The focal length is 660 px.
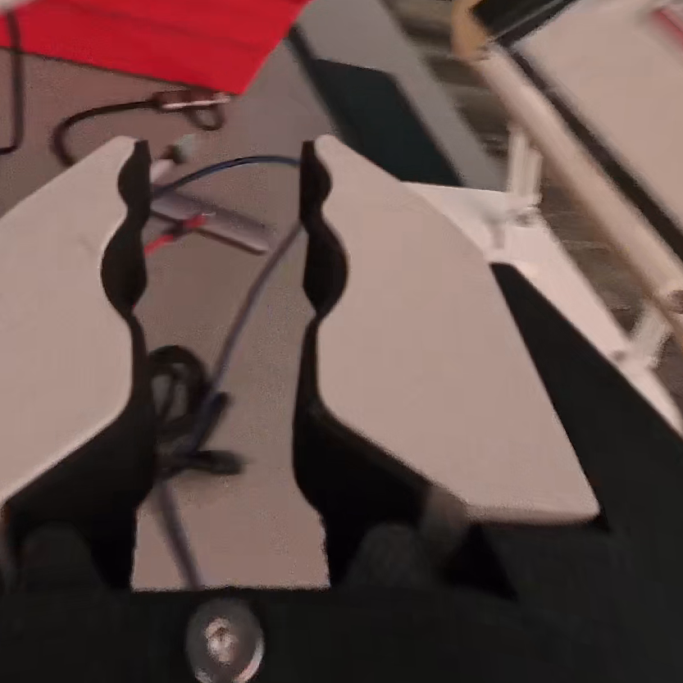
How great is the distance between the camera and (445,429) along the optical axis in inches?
3.07

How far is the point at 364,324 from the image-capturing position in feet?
0.287

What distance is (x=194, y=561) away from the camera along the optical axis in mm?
302

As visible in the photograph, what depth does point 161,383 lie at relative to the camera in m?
0.320

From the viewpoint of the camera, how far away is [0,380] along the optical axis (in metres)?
0.074

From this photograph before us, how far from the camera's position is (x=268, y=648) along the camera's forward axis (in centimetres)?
5.7

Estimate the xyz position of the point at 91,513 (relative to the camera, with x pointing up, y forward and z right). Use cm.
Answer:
(-1.8, 7.5, -2.7)

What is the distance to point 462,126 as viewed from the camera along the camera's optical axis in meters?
0.654

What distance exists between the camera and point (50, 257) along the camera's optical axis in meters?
0.090

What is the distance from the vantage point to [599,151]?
1.239ft
